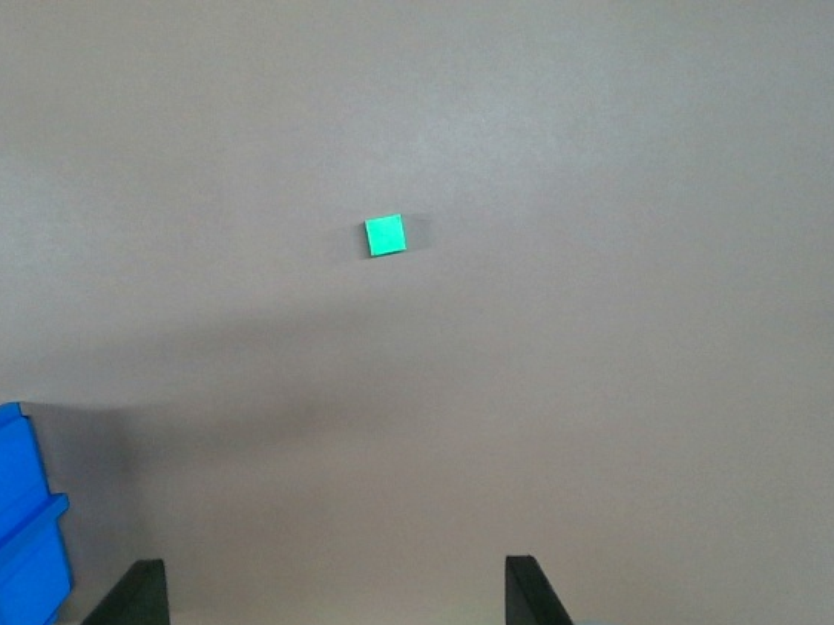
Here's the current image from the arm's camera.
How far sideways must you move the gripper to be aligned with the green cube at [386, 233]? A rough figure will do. To line the gripper up with the green cube at [386, 233], it needs to move 3 centimeters right.
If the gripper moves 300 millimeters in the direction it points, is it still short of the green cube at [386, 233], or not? Yes.
